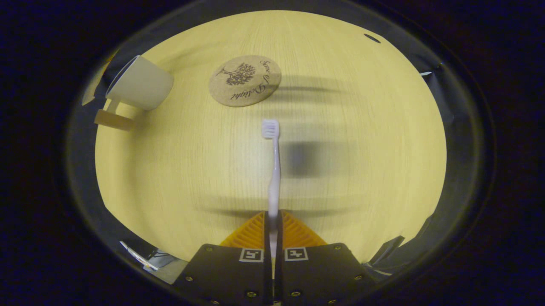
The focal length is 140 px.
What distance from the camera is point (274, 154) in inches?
4.93

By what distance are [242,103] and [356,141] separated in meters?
0.12

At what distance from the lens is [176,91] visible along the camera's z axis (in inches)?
4.83

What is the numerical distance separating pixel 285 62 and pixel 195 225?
0.24 m

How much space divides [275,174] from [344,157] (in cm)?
7.0

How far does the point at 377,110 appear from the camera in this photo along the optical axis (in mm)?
115

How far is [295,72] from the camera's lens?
0.382ft

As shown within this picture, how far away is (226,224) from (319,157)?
0.12 metres

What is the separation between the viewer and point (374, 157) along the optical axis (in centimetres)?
12.0

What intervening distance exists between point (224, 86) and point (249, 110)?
4.4 cm

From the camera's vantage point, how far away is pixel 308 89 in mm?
118

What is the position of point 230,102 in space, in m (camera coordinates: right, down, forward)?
(-0.038, -0.070, 0.119)

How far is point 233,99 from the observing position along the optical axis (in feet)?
0.39

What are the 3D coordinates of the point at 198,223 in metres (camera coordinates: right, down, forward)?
(-0.085, 0.077, 0.137)

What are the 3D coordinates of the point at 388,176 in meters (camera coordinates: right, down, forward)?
(0.140, 0.013, 0.121)

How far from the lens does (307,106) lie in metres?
0.12

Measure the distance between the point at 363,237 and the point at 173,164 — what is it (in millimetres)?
257

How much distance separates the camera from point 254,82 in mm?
115
